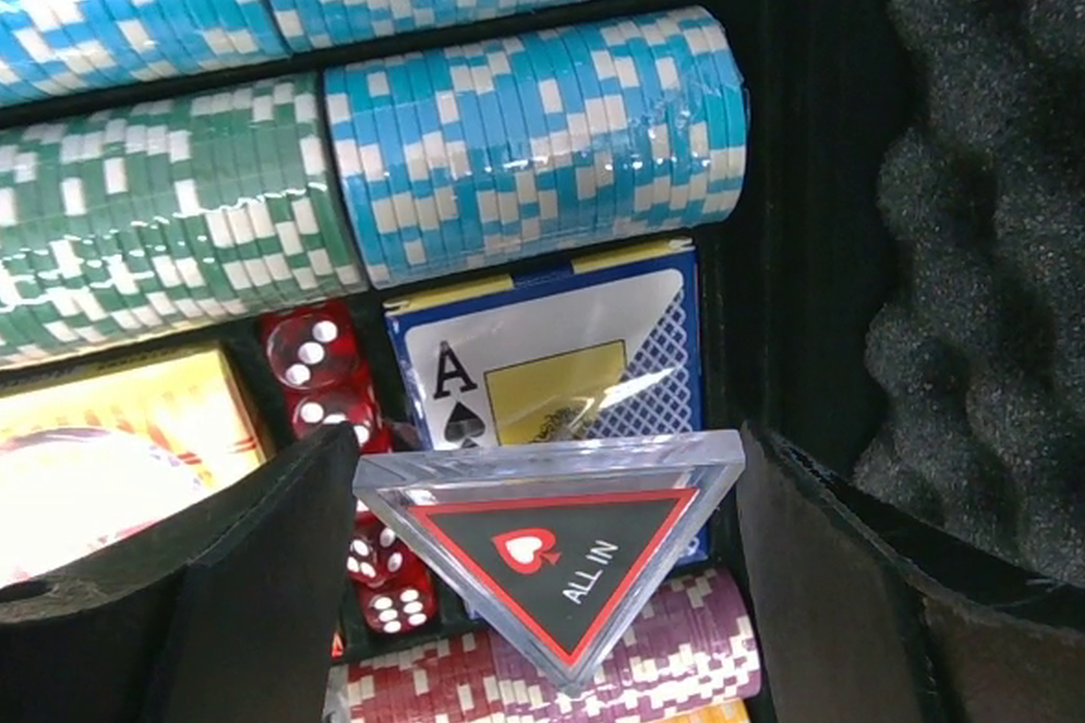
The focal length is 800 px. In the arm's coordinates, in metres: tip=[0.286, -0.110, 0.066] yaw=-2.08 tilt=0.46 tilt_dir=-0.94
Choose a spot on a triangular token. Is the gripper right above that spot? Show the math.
Triangular token: at (548, 524)
Going straight down, the gripper lands at: (545, 488)
Error right in the picture ≈ -0.003 m
Error up in the picture ≈ 0.006 m, after correcting for the viewing angle (in raw pixels, the point is below the landing spot)
Picture right, in the arm's axes = (cos(yaw), sin(yaw)) = (cos(-2.08), sin(-2.08)) = (-0.487, -0.873)
Picture up, in the arm's axes = (-sin(yaw), cos(yaw)) = (0.873, -0.487)
Move = error right × picture right + error up × picture up = -0.003 × (-0.487, -0.873) + 0.006 × (0.873, -0.487) = (0.007, 0.000) m
Target = tip + move = (0.286, -0.110) + (0.007, 0.000) = (0.293, -0.110) m
Length of the move = √(0.007² + 0.000²) = 0.007 m
Lined up (within 0.02 m)? 0.007 < 0.02, so yes
